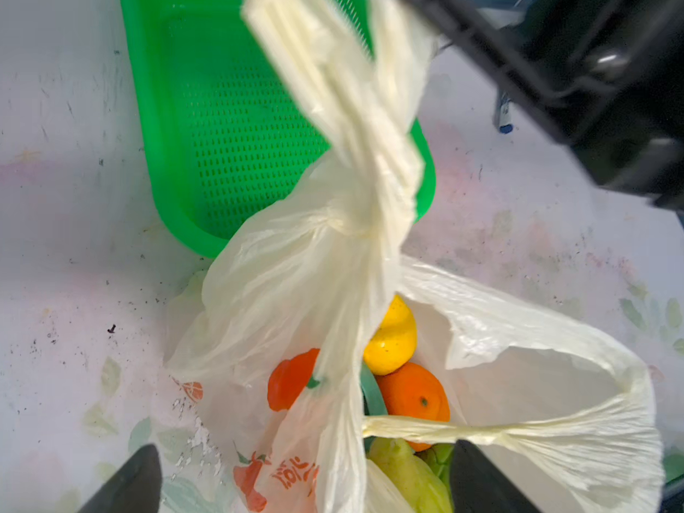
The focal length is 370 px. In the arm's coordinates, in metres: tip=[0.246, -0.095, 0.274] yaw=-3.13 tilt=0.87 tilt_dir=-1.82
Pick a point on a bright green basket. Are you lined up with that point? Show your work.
Bright green basket: pixel (231, 140)
Where the gripper would land, going straight down: (213, 414)
Error right in the image ≈ -0.003 m
Error up in the image ≈ 0.271 m
Image right, in the arm's axes = (cos(yaw), sin(yaw)) = (cos(-3.13), sin(-3.13)) = (-1.000, -0.012)
Image up, in the arm's axes = (-sin(yaw), cos(yaw)) = (0.012, -1.000)
Move = error right × image right + error up × image up = -0.003 × (-1.000, -0.012) + 0.271 × (0.012, -1.000) = (0.006, -0.271) m
Target = tip + move = (0.246, -0.095) + (0.006, -0.271) = (0.252, -0.366) m
Length of the move = √(0.006² + (-0.271)²) = 0.271 m
Lined up (within 0.02 m)? 0.271 ≥ 0.02, so no
